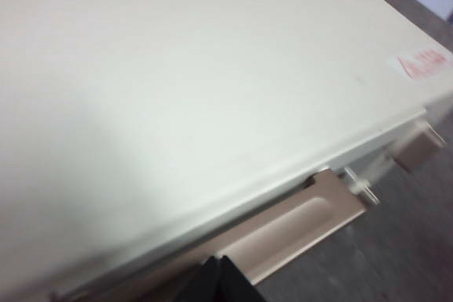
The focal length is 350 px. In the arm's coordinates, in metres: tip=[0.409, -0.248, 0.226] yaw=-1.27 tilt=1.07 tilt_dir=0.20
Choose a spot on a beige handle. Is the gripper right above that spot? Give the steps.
Beige handle: at (292, 235)
Where the gripper would land: (222, 265)
Offset right in the picture ≈ 0.030 m
Offset up in the picture ≈ 0.018 m
Picture right, in the arm's axes = (cos(yaw), sin(yaw)) = (cos(-1.27), sin(-1.27)) = (0.296, -0.955)
Picture up, in the arm's axes = (-sin(yaw), cos(yaw)) = (0.955, 0.296)
Move = offset right × picture right + offset up × picture up = 0.030 × (0.296, -0.955) + 0.018 × (0.955, 0.296) = (0.026, -0.023) m
Target = tip + move = (0.409, -0.248) + (0.026, -0.023) = (0.435, -0.271) m
Distance to move = √(0.026² + (-0.023)²) = 0.035 m
Lined up (within 0.02 m)? 0.035 ≥ 0.02, so no
